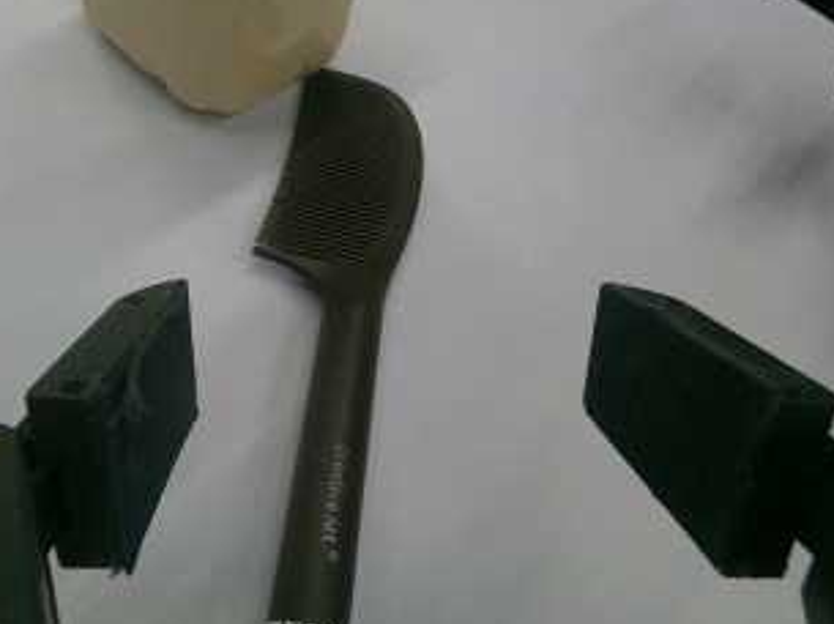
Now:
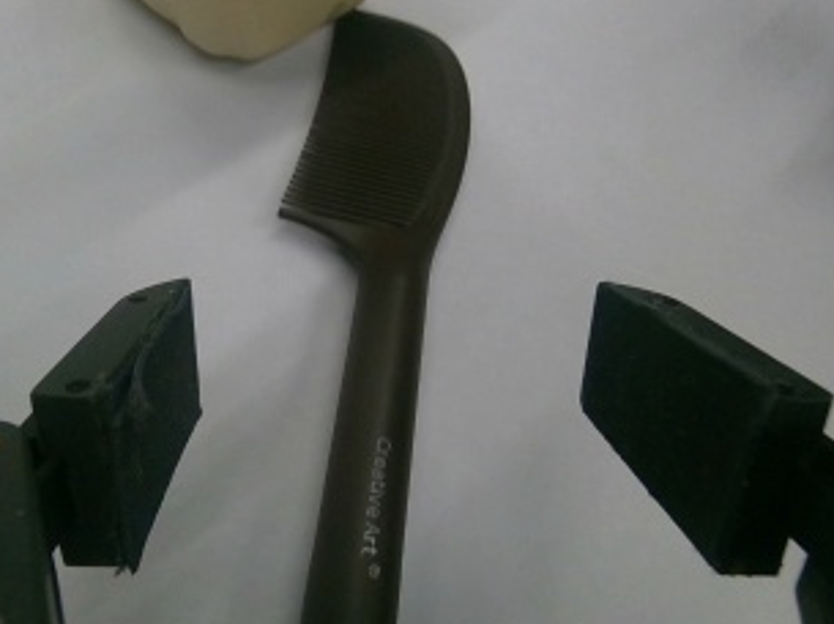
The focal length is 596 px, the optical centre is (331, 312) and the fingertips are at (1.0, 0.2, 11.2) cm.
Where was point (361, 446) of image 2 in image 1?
[323, 452]
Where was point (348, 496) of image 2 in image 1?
[312, 495]
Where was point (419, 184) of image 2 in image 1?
[377, 225]
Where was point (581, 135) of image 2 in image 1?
[523, 179]
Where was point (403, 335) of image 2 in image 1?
[360, 358]
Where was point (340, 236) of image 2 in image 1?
[306, 271]
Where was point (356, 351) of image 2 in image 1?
[319, 372]
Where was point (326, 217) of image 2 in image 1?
[294, 254]
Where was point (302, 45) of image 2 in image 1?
[274, 100]
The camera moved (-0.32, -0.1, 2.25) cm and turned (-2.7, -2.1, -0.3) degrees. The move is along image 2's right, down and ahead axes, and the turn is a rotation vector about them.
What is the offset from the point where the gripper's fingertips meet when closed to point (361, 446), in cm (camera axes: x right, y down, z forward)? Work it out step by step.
Match in image 1: (323, 452)
Lens distortion: small
Without the rotation = (323, 452) rotated by (2.7, 2.1, 0.3) degrees = (344, 423)
Parallax in y = 423 − 446 = -23 px
Pixels from centre = 423 − 312 = 111 px
Depth = (focal length × move down − pixels from centre × move ahead) / parallax = (596 × (-0.1) − 111 × 2.25) / (-23) = (-59.6 − 249.75) / (-23) = -309.35 / (-23) = 13.5 cm
Right of the camera = (x − centre x) × depth / focal length = (361 − 331) × 13.5 / 596 = 0.7 cm
Down from the camera = (y − centre y) × depth / focal length = (446 − 312) × 13.5 / 596 = 3.0 cm
From the fingertips = (right, down, depth) − fingertips = (0.7, 3.0, 13.5) − (1.0, 0.2, 11.2) = (-0.3, 2.8, 2.3) cm
Between the fingers? no
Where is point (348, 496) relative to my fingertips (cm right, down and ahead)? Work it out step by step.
Match in image 1: (312, 495)
Lens distortion: small
Without the rotation = (312, 495) rotated by (2.7, 2.1, 0.3) degrees = (333, 465)
Parallax in y = 465 − 496 = -31 px
Pixels from centre = 465 − 312 = 153 px
Depth = (focal length × move down − pixels from centre × move ahead) / parallax = (596 × (-0.1) − 153 × 2.25) / (-31) = (-59.6 − 344.25) / (-31) = -403.85 / (-31) = 13.0 cm
Right of the camera = (x − centre x) × depth / focal length = (348 − 331) × 13.0 / 596 = 0.4 cm
Down from the camera = (y − centre y) × depth / focal length = (496 − 312) × 13.0 / 596 = 4.0 cm
From the fingertips = (right, down, depth) − fingertips = (0.4, 4.0, 13.0) − (1.0, 0.2, 11.2) = (-0.6, 3.8, 1.8) cm
Between the fingers? no
